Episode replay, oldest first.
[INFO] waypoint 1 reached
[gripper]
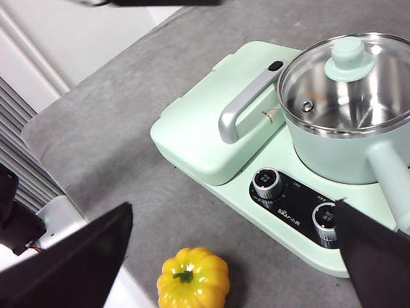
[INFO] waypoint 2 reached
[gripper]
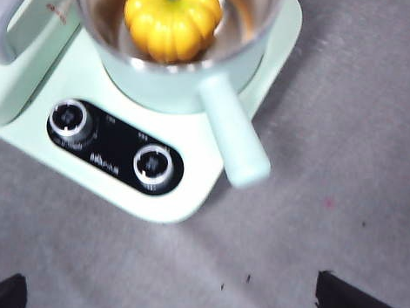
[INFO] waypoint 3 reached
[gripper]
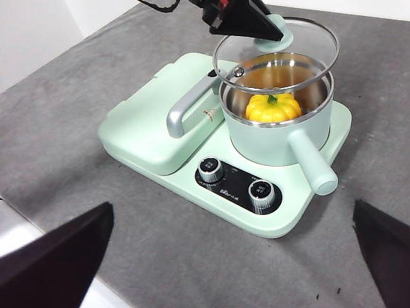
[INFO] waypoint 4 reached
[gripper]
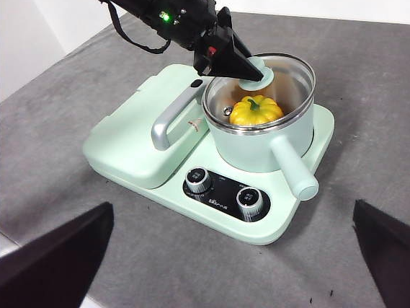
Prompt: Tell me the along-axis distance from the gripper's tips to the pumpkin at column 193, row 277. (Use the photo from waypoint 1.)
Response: 6.8 inches in the pointing direction.

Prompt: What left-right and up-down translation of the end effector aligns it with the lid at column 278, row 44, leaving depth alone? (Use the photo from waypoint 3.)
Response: Needs 2.4 inches right and 1.0 inches up to point at the lid at column 278, row 44.

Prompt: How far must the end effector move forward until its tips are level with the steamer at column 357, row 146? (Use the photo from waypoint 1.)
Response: It's 7.3 inches.

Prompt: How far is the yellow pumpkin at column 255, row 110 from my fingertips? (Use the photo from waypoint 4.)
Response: My estimate: 14.3 inches.

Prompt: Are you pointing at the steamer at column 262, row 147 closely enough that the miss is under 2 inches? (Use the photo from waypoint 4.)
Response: nope

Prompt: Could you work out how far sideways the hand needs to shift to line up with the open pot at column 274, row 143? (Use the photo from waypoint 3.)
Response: 2.1 inches right to line up with the open pot at column 274, row 143.

